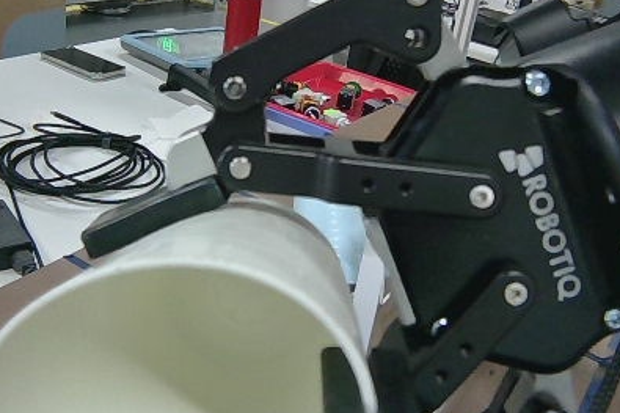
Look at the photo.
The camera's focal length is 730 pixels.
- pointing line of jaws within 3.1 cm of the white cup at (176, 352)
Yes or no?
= no
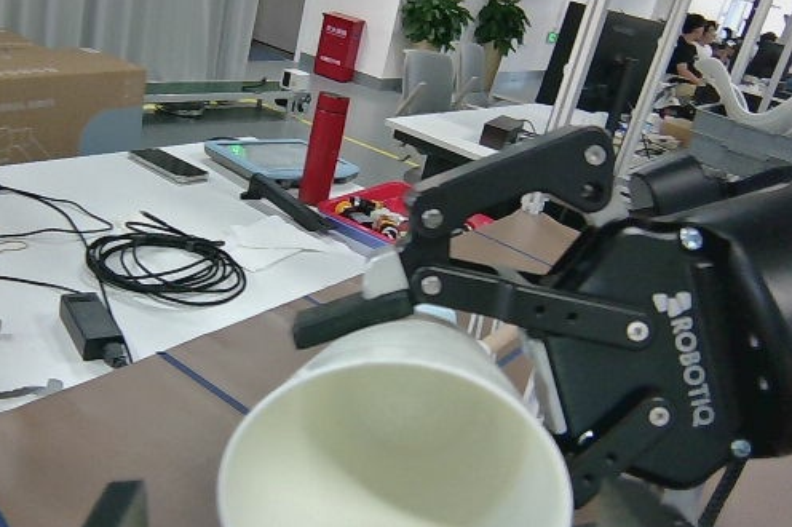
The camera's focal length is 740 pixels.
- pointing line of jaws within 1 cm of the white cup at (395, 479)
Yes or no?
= no
